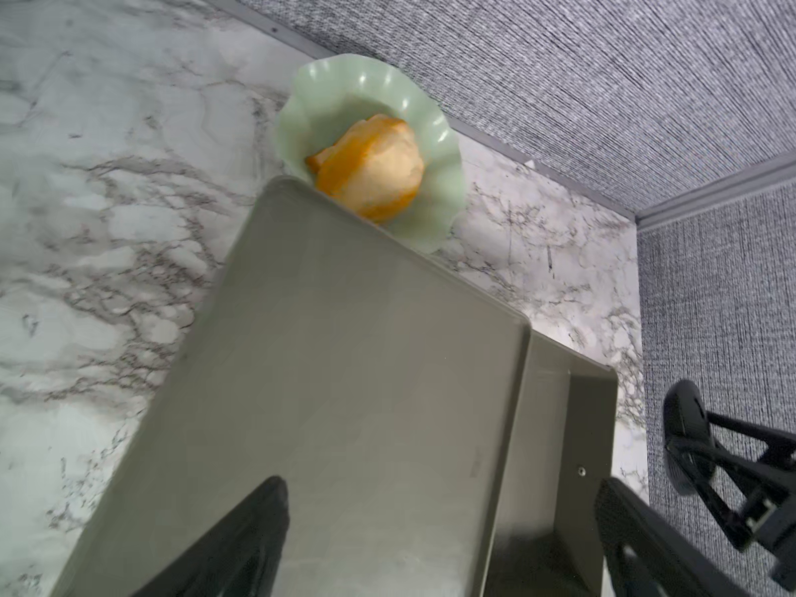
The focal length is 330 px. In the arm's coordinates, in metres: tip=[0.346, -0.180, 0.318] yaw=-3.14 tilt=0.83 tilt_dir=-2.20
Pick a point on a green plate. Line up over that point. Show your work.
Green plate: pixel (348, 88)
Where the gripper would land: (333, 431)
Offset right in the picture ≈ 0.045 m
Offset up in the picture ≈ 0.325 m
Picture right, in the arm's axes = (cos(yaw), sin(yaw)) = (cos(-3.14), sin(-3.14)) = (-1.000, -0.002)
Picture up, in the arm's axes = (-sin(yaw), cos(yaw)) = (0.002, -1.000)
Move = offset right * picture right + offset up * picture up = 0.045 * (-1.000, -0.002) + 0.325 * (0.002, -1.000) = (-0.044, -0.325) m
New position = tip + move = (0.346, -0.180) + (-0.044, -0.325) = (0.302, -0.505) m
Length of the move = sqrt((-0.044)^2 + (-0.325)^2) = 0.328 m
Lined up to begin with (within 0.02 m)? 0.328 >= 0.02, so no
